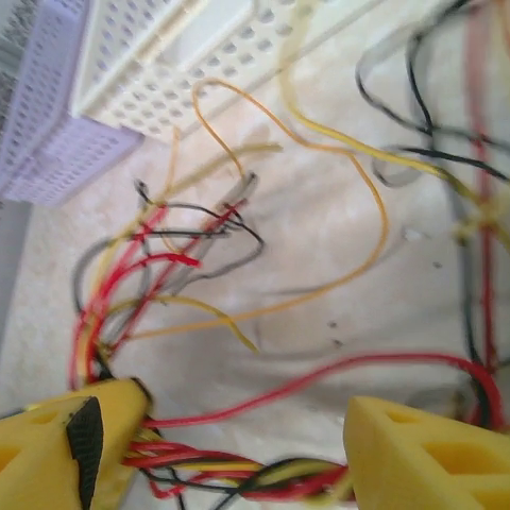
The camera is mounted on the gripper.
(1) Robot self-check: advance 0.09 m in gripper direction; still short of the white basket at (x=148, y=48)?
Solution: Yes.
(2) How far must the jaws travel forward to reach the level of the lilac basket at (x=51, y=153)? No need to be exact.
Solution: The lilac basket at (x=51, y=153) is 0.35 m ahead.
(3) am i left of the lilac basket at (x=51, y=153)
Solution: No.
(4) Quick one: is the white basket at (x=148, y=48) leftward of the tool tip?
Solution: Yes.
